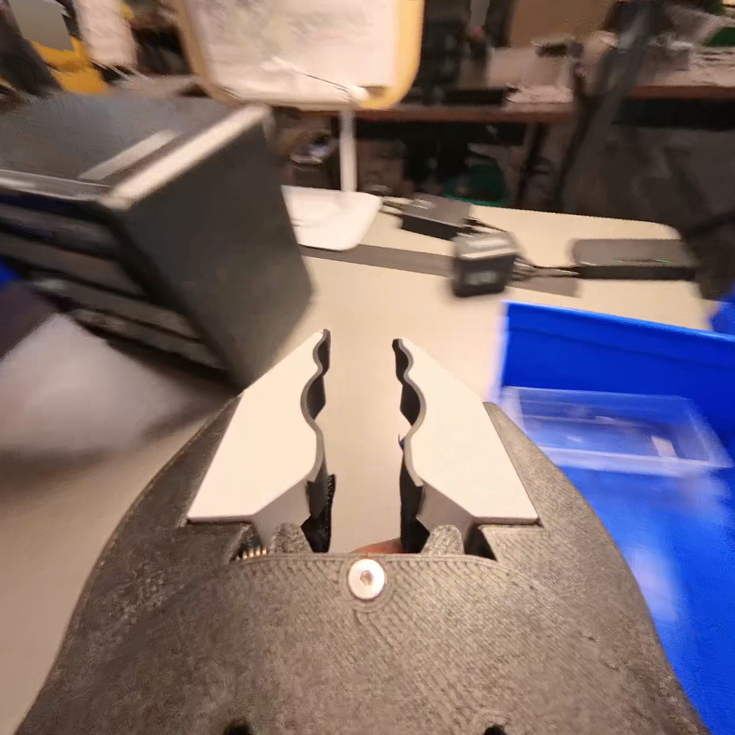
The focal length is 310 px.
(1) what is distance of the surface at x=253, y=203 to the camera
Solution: Roughly 264 mm.
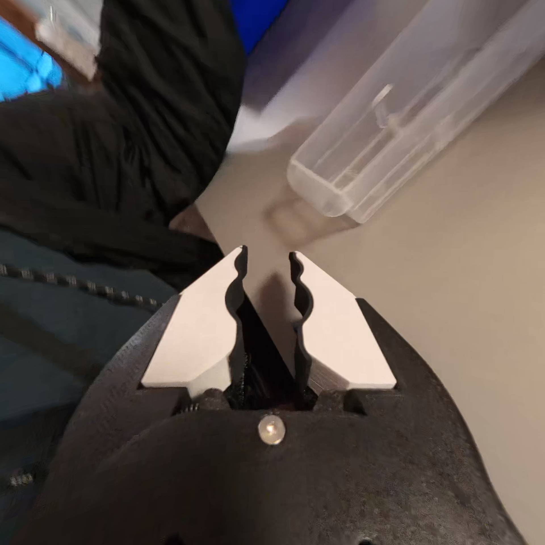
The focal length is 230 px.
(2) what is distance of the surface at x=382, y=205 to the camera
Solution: Roughly 150 mm.
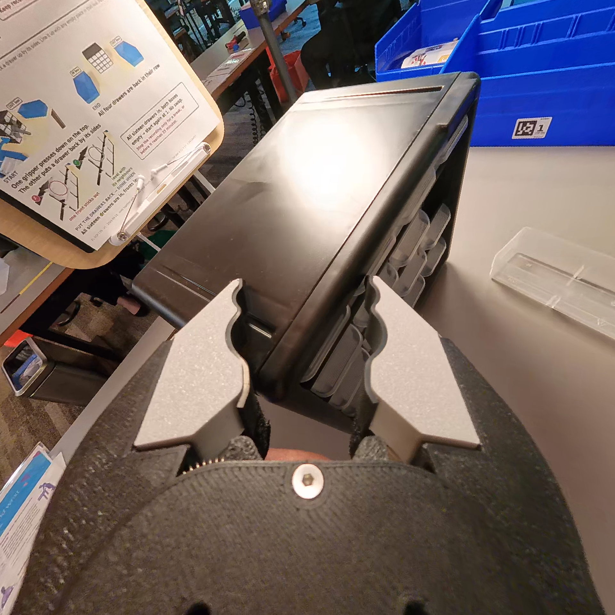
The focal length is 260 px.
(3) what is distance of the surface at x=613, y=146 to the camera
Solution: Roughly 353 mm.
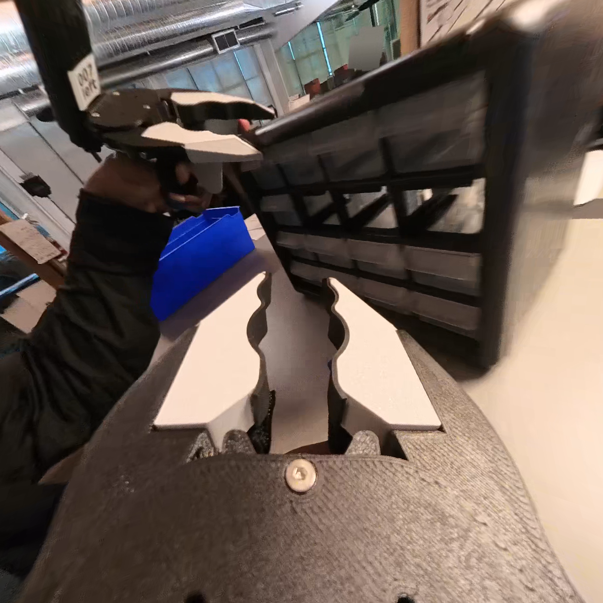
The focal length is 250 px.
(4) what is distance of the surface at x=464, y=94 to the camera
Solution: Roughly 107 mm.
